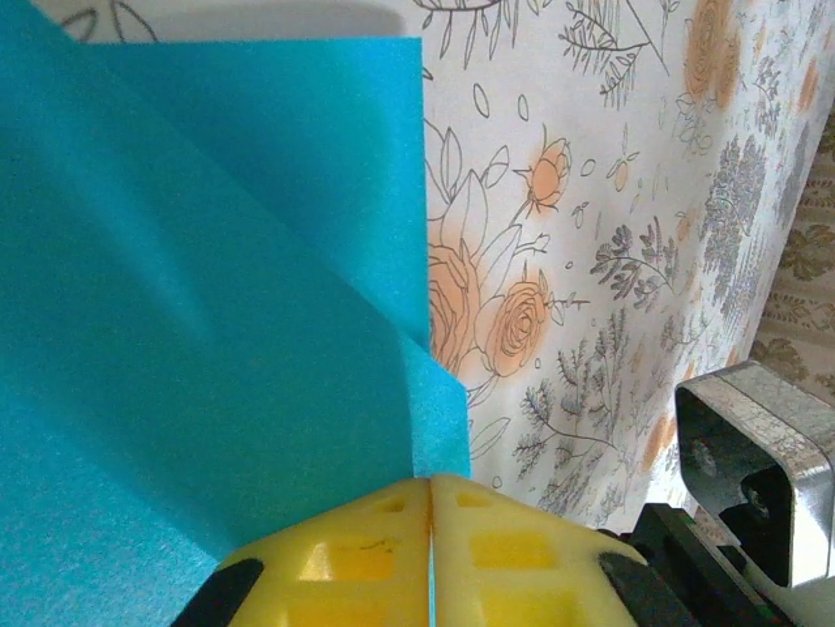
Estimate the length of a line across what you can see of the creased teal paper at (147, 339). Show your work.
True size ≈ 3.3 cm
Endpoints: (63, 436), (262, 209)
Apparent size = √((262 - 63)² + (436 - 209)²) = 302 px
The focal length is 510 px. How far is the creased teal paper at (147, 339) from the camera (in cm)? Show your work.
Depth = focal length · true size / apparent size = 510 · 3.3 / 302 = 5.6 cm
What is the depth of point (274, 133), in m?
0.062
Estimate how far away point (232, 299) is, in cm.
6.3
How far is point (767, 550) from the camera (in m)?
0.123
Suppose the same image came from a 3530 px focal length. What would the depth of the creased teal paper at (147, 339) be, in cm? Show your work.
Depth = focal length · true size / apparent size = 3530 · 3.3 / 302 = 38.6 cm
